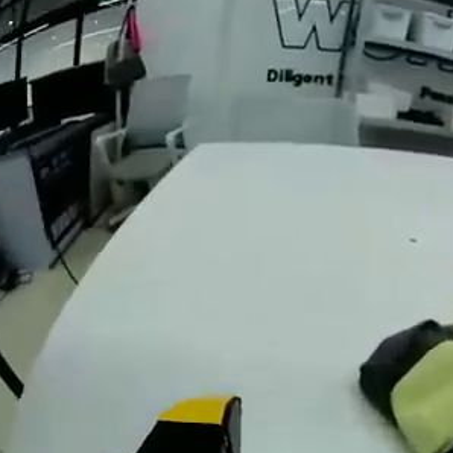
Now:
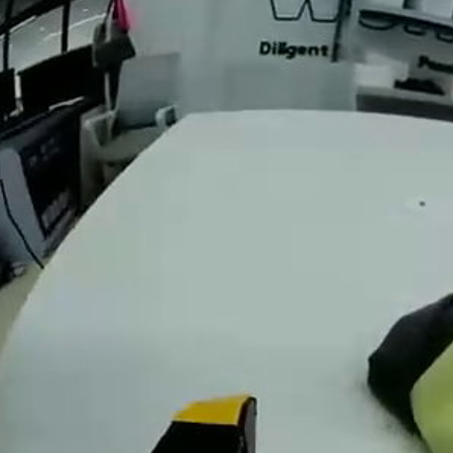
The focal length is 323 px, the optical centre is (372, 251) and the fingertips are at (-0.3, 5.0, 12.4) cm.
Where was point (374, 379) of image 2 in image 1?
[363, 385]
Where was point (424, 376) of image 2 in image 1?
[401, 382]
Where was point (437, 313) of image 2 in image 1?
[414, 335]
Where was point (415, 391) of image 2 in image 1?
[394, 394]
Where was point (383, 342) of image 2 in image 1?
[371, 356]
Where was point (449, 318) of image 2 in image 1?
[423, 338]
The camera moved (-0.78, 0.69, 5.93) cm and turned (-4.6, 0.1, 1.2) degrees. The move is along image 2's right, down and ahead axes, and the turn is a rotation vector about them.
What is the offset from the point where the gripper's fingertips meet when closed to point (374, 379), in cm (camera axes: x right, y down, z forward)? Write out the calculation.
Match in image 1: (363, 385)
Lens distortion: too large to triangulate
Estimated depth ≈ 19.2 cm
Right of the camera ≈ 0.2 cm
Down from the camera ≈ 8.0 cm
Offset = (right, down, depth) − fingertips = (0.2, 8.0, 19.2) − (-0.3, 5.0, 12.4) = (0.5, 3.0, 6.8) cm
Is that point where the fingertips would close? no
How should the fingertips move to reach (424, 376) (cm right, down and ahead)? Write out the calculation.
Match in image 1: (401, 382)
Lens distortion: too large to triangulate
Estimated depth ≈ 17.6 cm
Right of the camera ≈ 3.1 cm
Down from the camera ≈ 7.2 cm
Offset = (right, down, depth) − fingertips = (3.1, 7.2, 17.6) − (-0.3, 5.0, 12.4) = (3.4, 2.2, 5.2) cm
Is that point where the fingertips would close? no
